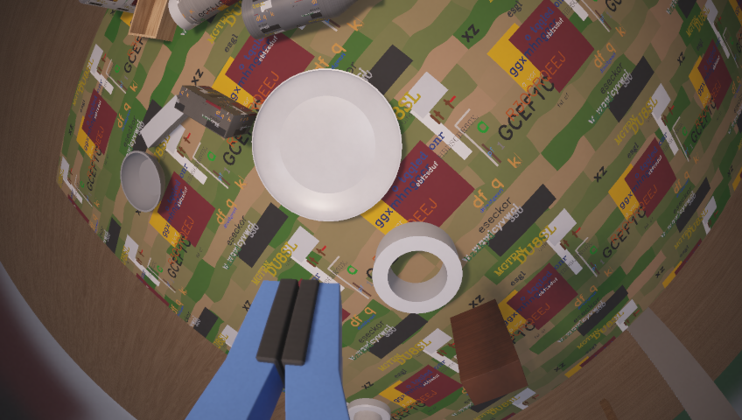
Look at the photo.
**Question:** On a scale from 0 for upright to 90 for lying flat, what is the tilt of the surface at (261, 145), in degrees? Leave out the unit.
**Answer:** 61

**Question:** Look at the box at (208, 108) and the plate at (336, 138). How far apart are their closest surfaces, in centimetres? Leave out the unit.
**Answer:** 0.9

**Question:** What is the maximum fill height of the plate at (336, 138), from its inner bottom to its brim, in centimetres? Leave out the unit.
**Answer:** 1.7

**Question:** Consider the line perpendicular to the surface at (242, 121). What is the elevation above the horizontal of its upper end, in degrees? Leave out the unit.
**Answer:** 0

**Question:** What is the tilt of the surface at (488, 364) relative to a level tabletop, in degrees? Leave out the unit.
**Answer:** 90

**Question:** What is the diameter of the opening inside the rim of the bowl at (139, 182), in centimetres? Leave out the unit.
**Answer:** 9.3

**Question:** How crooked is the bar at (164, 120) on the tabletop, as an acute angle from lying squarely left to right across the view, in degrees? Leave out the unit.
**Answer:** 29

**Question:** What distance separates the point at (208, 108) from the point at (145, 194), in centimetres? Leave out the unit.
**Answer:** 23.3

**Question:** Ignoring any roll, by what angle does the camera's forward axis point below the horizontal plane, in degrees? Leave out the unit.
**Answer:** 70

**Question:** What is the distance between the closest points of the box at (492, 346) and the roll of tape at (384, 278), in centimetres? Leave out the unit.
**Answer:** 5.9

